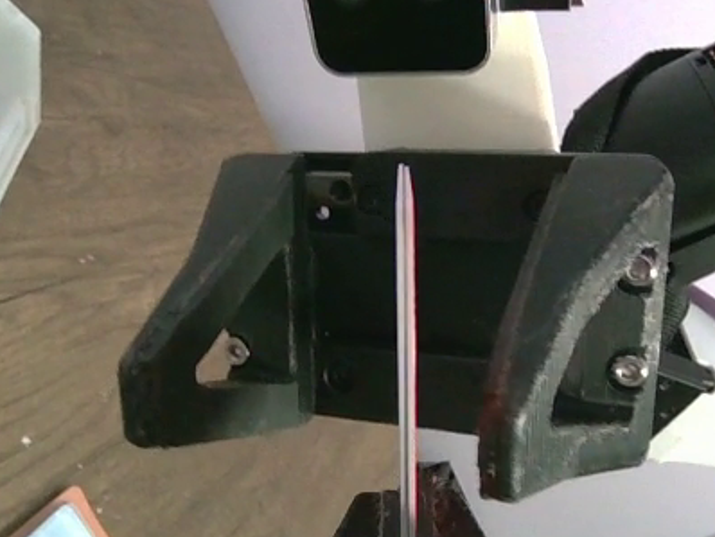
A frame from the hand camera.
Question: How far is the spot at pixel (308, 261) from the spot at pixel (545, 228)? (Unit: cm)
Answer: 7 cm.

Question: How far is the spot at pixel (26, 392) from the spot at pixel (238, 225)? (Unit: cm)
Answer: 31 cm.

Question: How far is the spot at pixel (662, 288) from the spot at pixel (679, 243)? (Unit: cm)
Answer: 11 cm.

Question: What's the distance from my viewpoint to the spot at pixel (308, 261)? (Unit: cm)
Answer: 17 cm.

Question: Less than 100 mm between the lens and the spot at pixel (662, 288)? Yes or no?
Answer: No.

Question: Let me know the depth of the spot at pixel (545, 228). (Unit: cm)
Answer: 12 cm.

